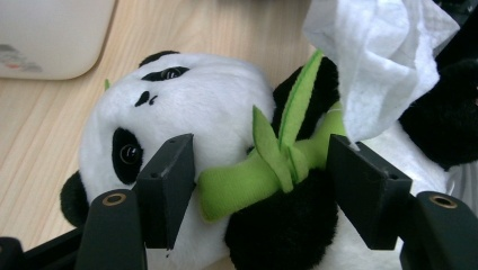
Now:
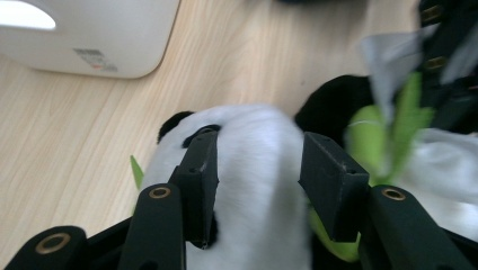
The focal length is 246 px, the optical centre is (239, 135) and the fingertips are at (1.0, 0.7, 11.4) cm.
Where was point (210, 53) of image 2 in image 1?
[155, 48]
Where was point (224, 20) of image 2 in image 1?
[170, 13]
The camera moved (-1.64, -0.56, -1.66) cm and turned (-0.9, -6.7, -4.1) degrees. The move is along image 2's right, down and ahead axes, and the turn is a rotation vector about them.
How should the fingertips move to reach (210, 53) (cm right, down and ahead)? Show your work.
Match in image 1: (155, 48)
Lens distortion: small
Without the rotation = (155, 48) rotated by (0.9, 6.7, 4.1) degrees = (192, 42)
Shift in x = 192 - 210 = -18 px
Pixels from centre = 192 - 239 = -47 px
Depth = (focal length * move right - pixels from centre * move ahead) / shift = (246 * (-1.64) - (-47) * (-1.66)) / (-18) = (-403.44 - 78.02) / (-18) = -481.46 / (-18) = 26.7 cm
Right of the camera = (x - centre x) * depth / focal length = (210 - 239) * 26.7 / 246 = -3.1 cm
Down from the camera = (y - centre y) * depth / focal length = (53 - 135) * 26.7 / 246 = -8.9 cm
Offset = (right, down, depth) - fingertips = (-3.1, -8.9, 26.7) - (1.0, 0.7, 11.4) = (-4.1, -9.6, 15.3) cm
Would the fingertips close on that exact spot? no
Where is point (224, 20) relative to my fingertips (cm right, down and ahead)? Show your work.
Match in image 1: (170, 13)
Lens distortion: small, but the parallax is too slight for a reliable depth
Estimated depth ~ 27.7 cm
Right of the camera = (x - centre x) * depth / focal length = (224 - 239) * 27.7 / 246 = -1.7 cm
Down from the camera = (y - centre y) * depth / focal length = (20 - 135) * 27.7 / 246 = -12.9 cm
Offset = (right, down, depth) - fingertips = (-1.7, -12.9, 27.7) - (1.0, 0.7, 11.4) = (-2.7, -13.6, 16.3) cm
Would the fingertips close on that exact spot? no
